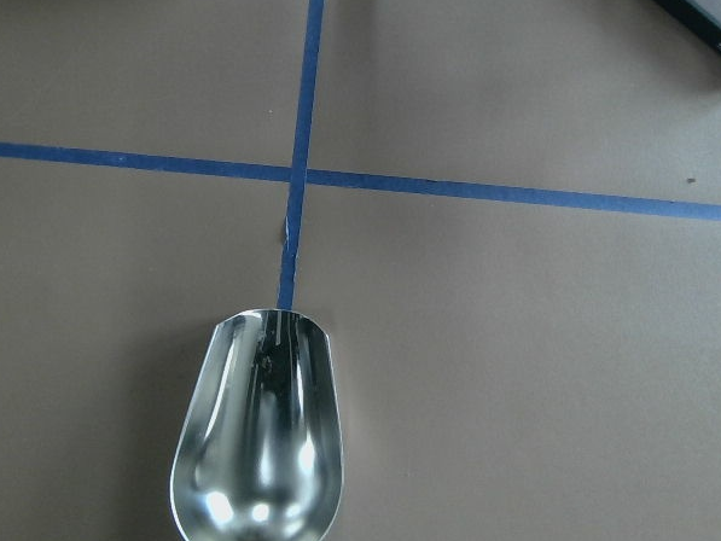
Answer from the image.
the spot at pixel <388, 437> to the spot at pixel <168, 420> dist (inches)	5.6
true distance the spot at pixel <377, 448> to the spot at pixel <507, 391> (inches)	3.6
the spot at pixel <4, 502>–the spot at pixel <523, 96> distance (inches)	17.0
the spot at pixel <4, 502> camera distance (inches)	14.0
